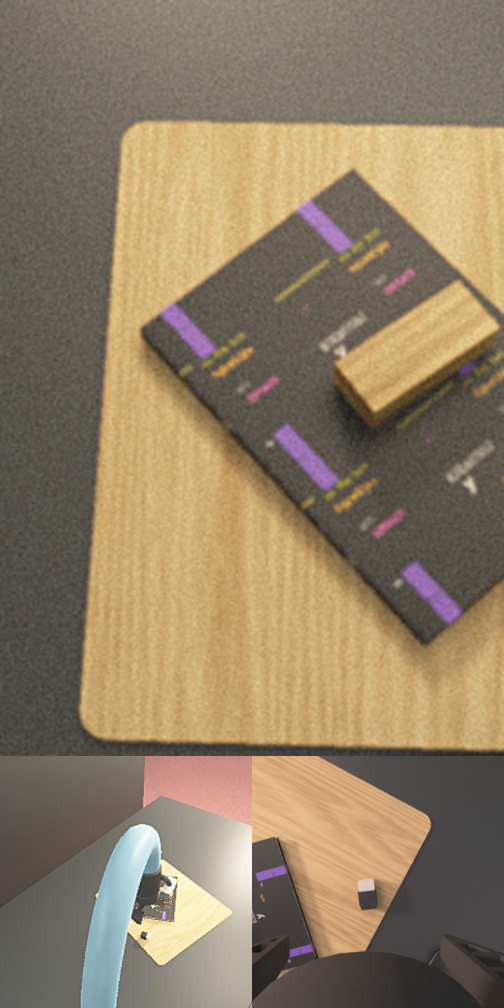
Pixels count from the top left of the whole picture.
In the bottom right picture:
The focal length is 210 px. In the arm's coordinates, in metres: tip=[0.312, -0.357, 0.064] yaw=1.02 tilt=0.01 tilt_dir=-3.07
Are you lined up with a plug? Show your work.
Plug: pixel (367, 894)
Where the gripper would land: (366, 900)
Error right in the image ≈ 0.000 m
Error up in the image ≈ 0.007 m
Image right, in the arm's axes = (cos(yaw), sin(yaw)) = (cos(1.02), sin(1.02)) = (0.523, 0.852)
Image up, in the arm's axes = (-sin(yaw), cos(yaw)) = (-0.852, 0.523)
Move = error right · image right + error up · image up = 0.000 · (0.523, 0.852) + 0.007 · (-0.852, 0.523) = (-0.006, 0.004) m
Goal = tip + move = (0.312, -0.357) + (-0.006, 0.004) = (0.306, -0.353) m
Distance to move = √((-0.006)² + 0.004²) = 0.007 m
Lined up (within 0.02 m)? 0.007 < 0.02, so yes
